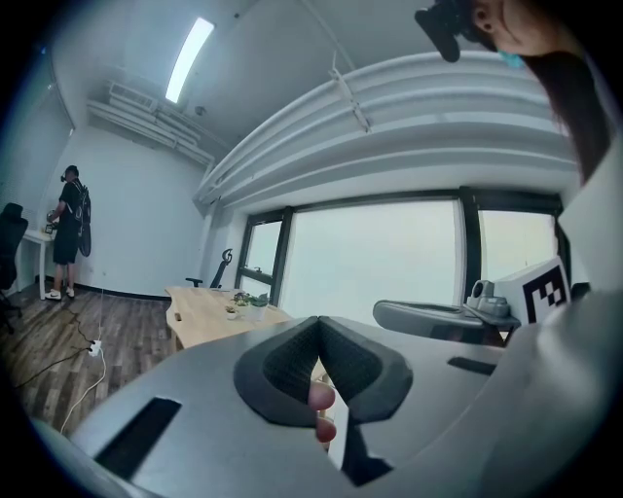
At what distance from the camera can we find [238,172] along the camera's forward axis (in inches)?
56.16

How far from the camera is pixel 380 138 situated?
32.13 inches

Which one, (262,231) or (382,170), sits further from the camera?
(262,231)

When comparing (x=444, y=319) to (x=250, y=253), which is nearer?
(x=444, y=319)

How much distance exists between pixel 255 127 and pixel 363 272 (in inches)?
104.85

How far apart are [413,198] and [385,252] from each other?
0.473 metres

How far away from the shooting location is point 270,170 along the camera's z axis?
1.415 metres

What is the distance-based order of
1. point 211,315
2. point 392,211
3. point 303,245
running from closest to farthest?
point 211,315
point 392,211
point 303,245

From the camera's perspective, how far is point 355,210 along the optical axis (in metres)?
1.303

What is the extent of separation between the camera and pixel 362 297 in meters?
1.117

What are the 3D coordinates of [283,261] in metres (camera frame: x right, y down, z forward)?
(-0.350, 0.163, 1.630)

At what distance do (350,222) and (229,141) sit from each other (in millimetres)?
2794

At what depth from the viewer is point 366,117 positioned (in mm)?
663

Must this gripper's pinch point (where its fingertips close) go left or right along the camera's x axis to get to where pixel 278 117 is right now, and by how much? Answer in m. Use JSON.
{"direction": "left", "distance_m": 0.239}

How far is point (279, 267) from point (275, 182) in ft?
3.158

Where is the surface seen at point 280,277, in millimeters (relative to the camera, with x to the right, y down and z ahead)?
(-380, 347, 1599)

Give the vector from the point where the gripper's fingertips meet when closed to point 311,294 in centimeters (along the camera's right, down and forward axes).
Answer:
(-4.5, 41.5, 129.4)

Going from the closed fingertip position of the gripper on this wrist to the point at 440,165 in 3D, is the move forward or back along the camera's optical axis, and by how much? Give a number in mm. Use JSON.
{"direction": "forward", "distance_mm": 542}

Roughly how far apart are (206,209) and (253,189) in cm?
155.1

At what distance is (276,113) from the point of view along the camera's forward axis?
74.8 centimetres

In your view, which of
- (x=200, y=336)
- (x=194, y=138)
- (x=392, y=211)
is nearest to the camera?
(x=200, y=336)

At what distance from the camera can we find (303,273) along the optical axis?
1.508 meters

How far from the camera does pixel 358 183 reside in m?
1.056

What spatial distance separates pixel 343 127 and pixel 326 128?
0.108 metres

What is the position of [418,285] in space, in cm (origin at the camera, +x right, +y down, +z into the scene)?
(73.1, 27.5, 90.0)

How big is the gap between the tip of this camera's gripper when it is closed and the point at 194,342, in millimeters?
688

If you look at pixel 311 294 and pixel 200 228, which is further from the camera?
pixel 200 228
